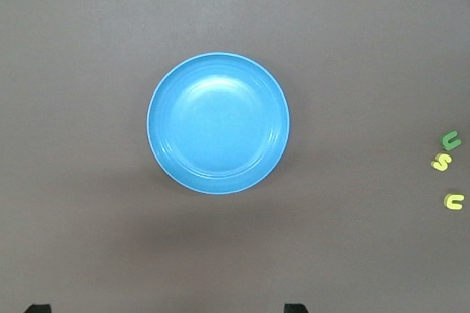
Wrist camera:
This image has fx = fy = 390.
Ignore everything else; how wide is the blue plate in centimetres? I'd say 19.8 centimetres.
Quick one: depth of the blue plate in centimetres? It's roughly 56.3 centimetres from the lens.
